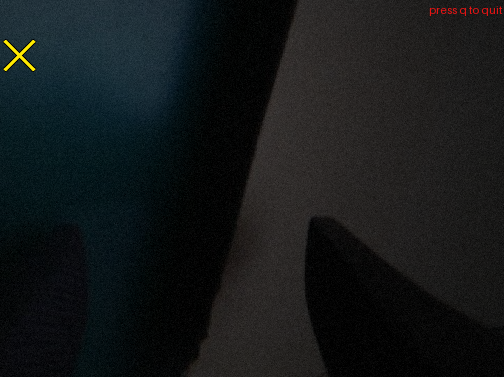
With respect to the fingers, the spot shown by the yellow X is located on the left.
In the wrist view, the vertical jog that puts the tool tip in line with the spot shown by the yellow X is 0.047 m up.
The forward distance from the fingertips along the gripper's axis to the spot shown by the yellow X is 0.007 m.
